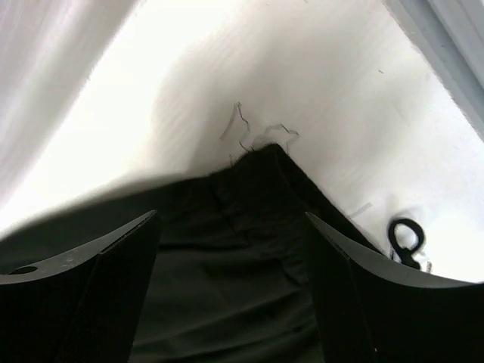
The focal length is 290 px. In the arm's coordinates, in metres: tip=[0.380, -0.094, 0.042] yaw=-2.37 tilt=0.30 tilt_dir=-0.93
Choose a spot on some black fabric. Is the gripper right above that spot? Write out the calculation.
Black fabric: pixel (229, 300)
Where the gripper would land: (230, 186)
Gap right in the image ~ -0.002 m
Gap up in the image ~ -0.087 m
Image right, in the arm's axes = (cos(yaw), sin(yaw)) = (cos(-2.37), sin(-2.37)) = (-0.717, -0.697)
Image up, in the arm's axes = (-sin(yaw), cos(yaw)) = (0.697, -0.717)
Move = gap right * image right + gap up * image up = -0.002 * (-0.717, -0.697) + (-0.087) * (0.697, -0.717) = (-0.059, 0.064) m
Target = tip + move = (0.380, -0.094) + (-0.059, 0.064) = (0.321, -0.030) m
Distance to move = sqrt((-0.059)**2 + 0.064**2) = 0.087 m
Lined up (within 0.02 m)? 0.087 >= 0.02, so no
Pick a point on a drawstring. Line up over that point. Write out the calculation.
Drawstring: pixel (405, 253)
Where the gripper would land: (230, 186)
Gap right in the image ~ 0.119 m
Gap up in the image ~ -0.051 m
Image right, in the arm's axes = (cos(yaw), sin(yaw)) = (cos(-2.37), sin(-2.37)) = (-0.717, -0.697)
Image up, in the arm's axes = (-sin(yaw), cos(yaw)) = (0.697, -0.717)
Move = gap right * image right + gap up * image up = 0.119 * (-0.717, -0.697) + (-0.051) * (0.697, -0.717) = (-0.121, -0.046) m
Target = tip + move = (0.380, -0.094) + (-0.121, -0.046) = (0.259, -0.140) m
Distance to move = sqrt((-0.121)**2 + (-0.046)**2) = 0.129 m
Lined up before moving (within 0.02 m)? 0.129 >= 0.02, so no
